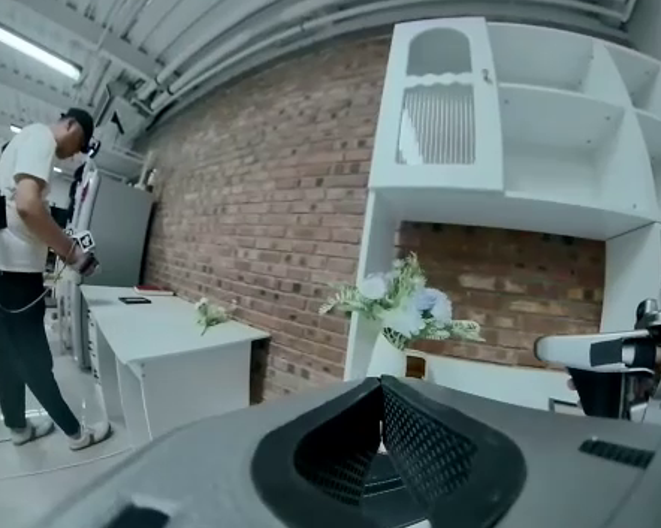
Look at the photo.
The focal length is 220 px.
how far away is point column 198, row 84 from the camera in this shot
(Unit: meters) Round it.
1.77
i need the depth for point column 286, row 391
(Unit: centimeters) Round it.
93
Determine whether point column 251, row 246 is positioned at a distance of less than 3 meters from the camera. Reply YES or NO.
YES
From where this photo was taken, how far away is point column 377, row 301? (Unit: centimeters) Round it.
35
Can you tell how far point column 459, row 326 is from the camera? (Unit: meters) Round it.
0.31
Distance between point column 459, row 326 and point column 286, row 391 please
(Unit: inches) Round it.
34
